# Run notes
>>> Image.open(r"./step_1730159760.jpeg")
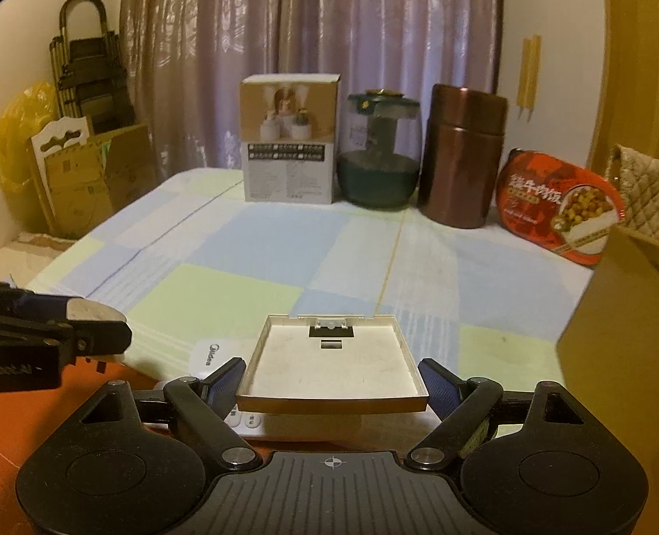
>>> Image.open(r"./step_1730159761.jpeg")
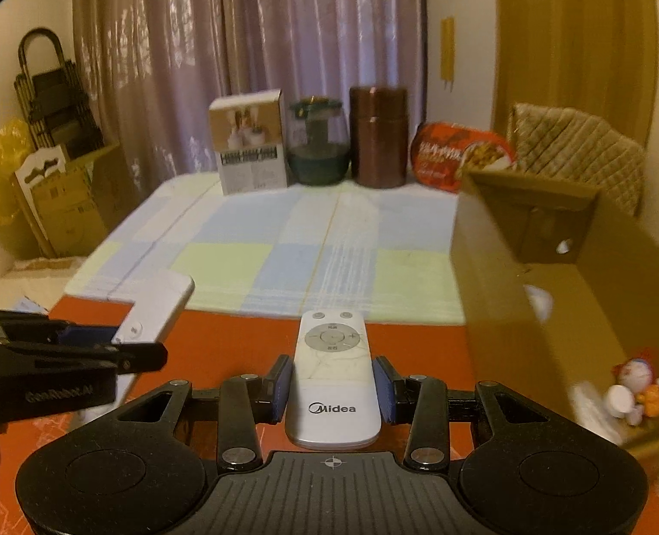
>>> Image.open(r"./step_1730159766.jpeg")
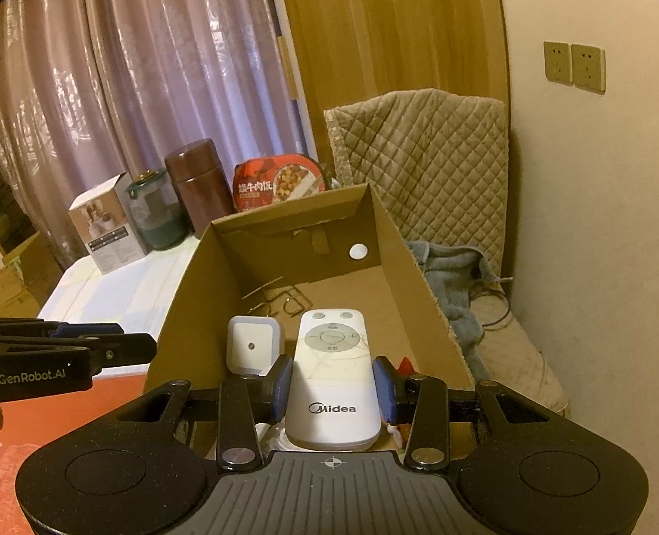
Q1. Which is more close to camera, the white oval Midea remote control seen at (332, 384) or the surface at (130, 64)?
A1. Closer: the white oval Midea remote control seen at (332, 384)

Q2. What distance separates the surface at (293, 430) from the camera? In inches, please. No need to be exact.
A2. The depth is 4 in.

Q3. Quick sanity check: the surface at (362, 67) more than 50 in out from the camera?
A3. nope

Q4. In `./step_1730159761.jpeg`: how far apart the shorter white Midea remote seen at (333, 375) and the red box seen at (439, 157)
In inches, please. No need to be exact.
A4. I get 21 in.

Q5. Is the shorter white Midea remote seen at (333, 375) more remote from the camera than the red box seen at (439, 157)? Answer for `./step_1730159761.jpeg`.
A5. nope

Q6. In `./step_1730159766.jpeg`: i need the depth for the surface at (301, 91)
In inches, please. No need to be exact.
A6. Depth: 25 in.

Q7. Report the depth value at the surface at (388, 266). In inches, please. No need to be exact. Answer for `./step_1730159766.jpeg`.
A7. It's roughly 15 in from the lens.

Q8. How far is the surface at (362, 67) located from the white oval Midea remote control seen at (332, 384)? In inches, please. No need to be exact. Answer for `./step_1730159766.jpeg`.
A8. roughly 26 in

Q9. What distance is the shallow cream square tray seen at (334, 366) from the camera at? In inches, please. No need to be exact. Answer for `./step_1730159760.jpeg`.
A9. That's 6 in.

